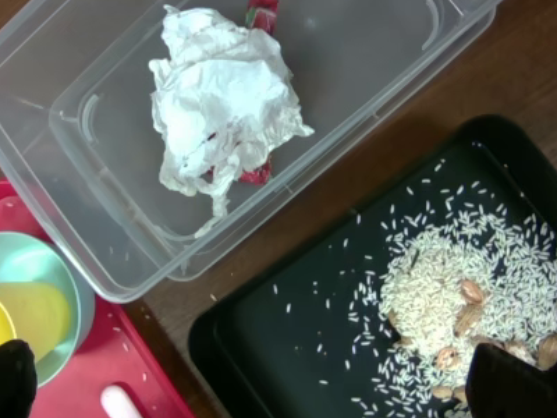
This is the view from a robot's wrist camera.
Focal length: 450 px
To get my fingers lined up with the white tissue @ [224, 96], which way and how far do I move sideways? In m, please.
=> left 0.019
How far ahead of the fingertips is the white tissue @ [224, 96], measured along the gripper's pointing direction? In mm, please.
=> 241
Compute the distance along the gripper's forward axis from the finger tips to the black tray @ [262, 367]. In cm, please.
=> 19.2
